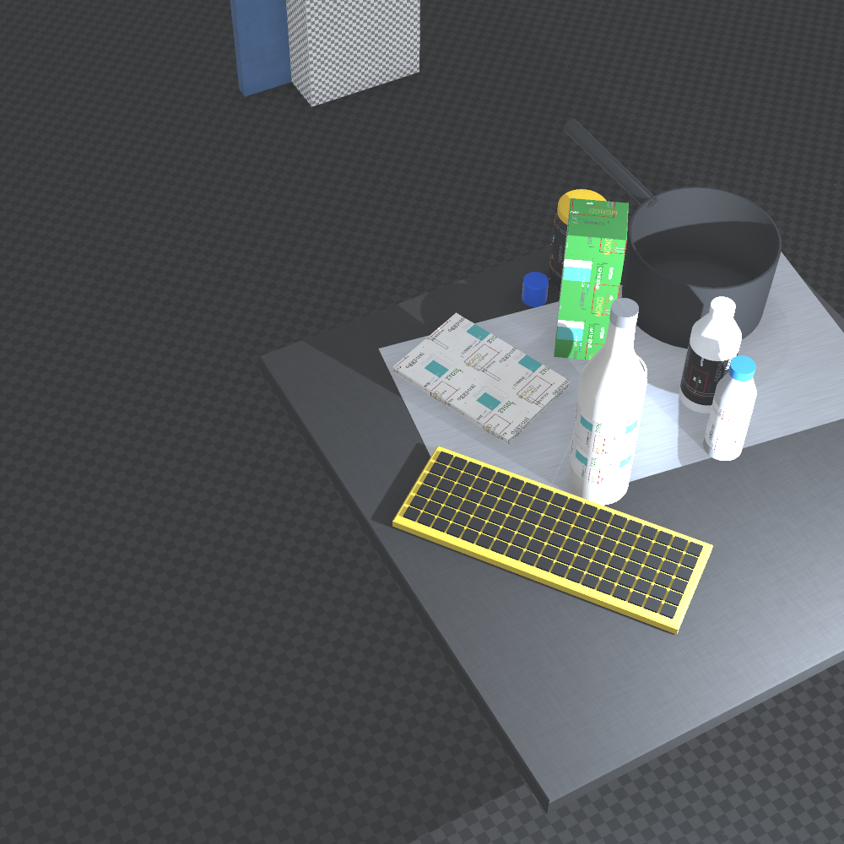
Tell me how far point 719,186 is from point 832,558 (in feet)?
6.23

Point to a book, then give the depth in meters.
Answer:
[481, 377], 1.936 meters

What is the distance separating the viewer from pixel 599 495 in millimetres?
1800

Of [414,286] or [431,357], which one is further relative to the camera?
[414,286]

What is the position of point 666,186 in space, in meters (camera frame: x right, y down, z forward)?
(0.576, -0.554, 3.510)

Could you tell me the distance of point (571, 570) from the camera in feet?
5.68

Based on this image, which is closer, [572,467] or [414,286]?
[572,467]

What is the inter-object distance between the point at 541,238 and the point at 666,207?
4.455ft

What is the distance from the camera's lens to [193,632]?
2.70m

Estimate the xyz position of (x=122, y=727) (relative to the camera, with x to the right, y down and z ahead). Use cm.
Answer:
(-51.6, 52.7, 256.9)

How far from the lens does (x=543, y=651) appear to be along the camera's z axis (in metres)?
1.68

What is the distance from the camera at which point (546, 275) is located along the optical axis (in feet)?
6.81

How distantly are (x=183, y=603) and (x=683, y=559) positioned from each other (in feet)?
4.11

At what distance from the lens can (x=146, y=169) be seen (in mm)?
3536

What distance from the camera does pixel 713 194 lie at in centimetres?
202.9

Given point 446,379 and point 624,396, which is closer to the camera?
point 624,396

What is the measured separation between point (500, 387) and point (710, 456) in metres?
0.28

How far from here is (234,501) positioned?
2891mm
